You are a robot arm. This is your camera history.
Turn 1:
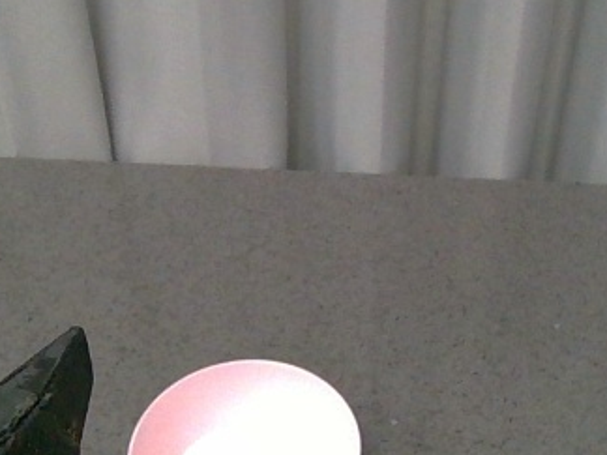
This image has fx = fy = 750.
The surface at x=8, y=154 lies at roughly 77 centimeters from the camera.
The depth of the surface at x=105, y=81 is 72 centimeters.
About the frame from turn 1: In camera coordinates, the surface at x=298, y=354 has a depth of 53 centimeters.
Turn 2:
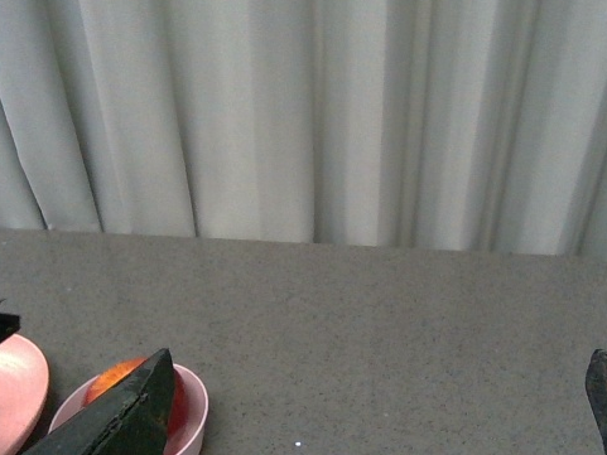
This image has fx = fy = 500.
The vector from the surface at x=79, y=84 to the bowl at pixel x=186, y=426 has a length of 48 centimeters.
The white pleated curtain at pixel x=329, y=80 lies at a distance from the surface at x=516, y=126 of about 26 centimeters.
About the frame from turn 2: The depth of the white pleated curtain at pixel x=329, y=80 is 65 centimeters.
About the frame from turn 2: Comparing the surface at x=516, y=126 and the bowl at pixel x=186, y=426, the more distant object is the surface at x=516, y=126.
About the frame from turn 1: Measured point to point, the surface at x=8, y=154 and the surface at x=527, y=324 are 54 centimeters apart.
